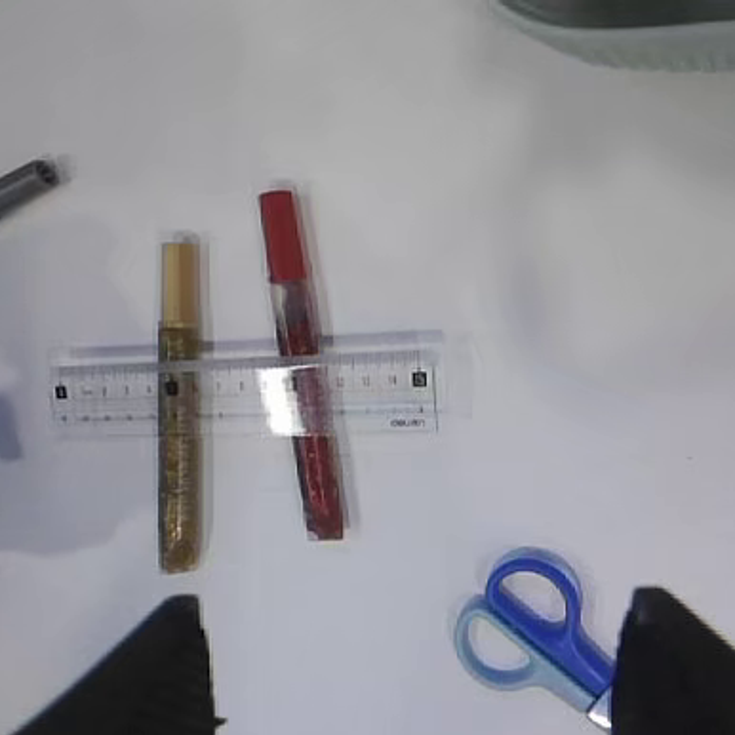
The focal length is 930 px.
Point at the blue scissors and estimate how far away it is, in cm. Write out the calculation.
Location: (566, 665)
Edge pixels: (529, 687), (572, 569)
Span in the image = sqrt((572 - 529)**2 + (687 - 569)**2) = 126 px
Actual span ~ 4.6 cm
Distance = focal length * actual span / span in the image = 930 * 4.6 / 126 = 34.0 cm
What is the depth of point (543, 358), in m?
0.325
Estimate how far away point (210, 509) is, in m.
0.377
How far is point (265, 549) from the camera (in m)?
0.371
